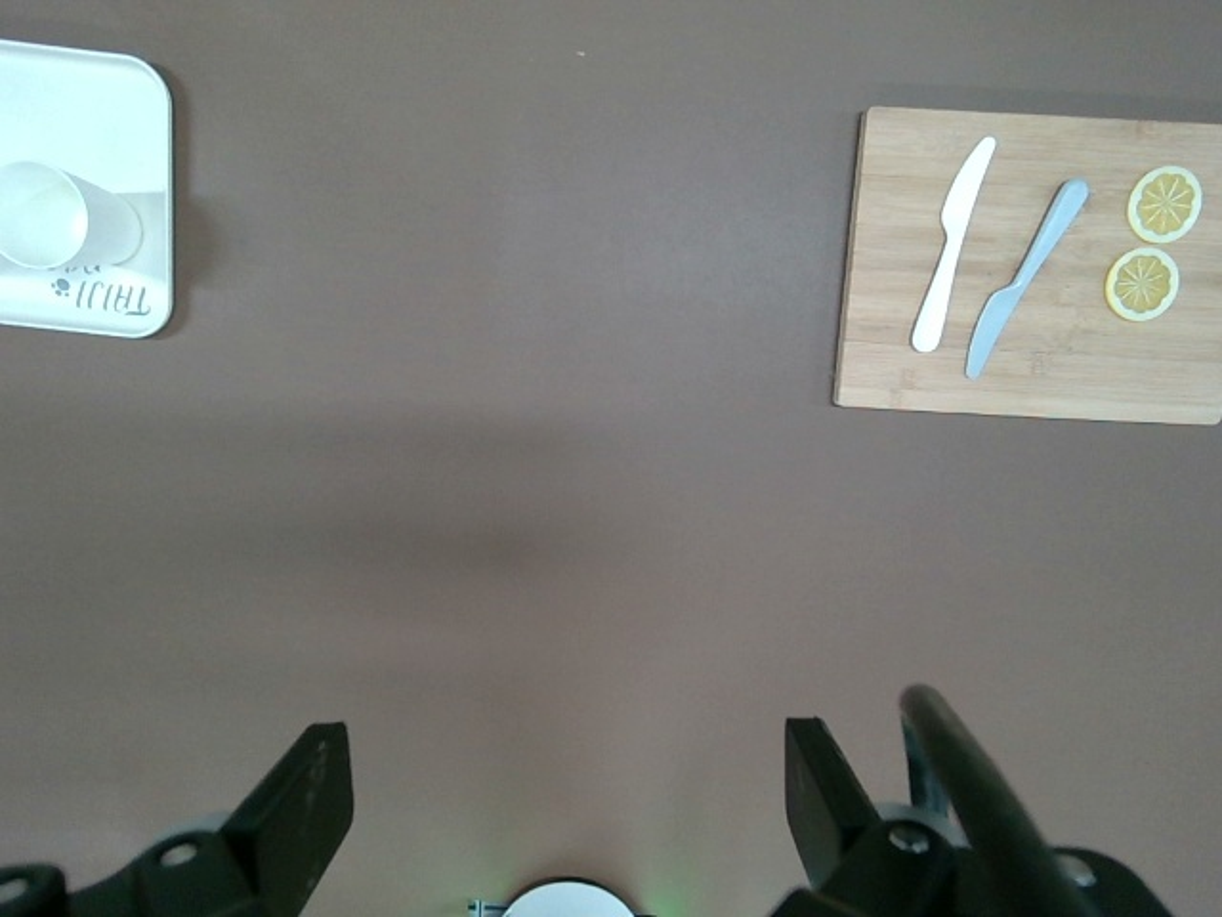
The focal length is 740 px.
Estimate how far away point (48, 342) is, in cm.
62.5
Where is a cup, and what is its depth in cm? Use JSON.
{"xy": [62, 220], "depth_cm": 60.5}
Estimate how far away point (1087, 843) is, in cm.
70.6
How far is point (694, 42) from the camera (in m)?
0.58
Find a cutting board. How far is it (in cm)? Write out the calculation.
Position in the image: (1066, 358)
Endpoints: (1027, 416), (1043, 116)
Size in pixels = √((1043 - 1027)² + (416 - 116)²) = 300 px
True size ≈ 23.8 cm
Depth = focal length · true size / size in pixels = 740 · 23.8 / 300 = 58.7 cm
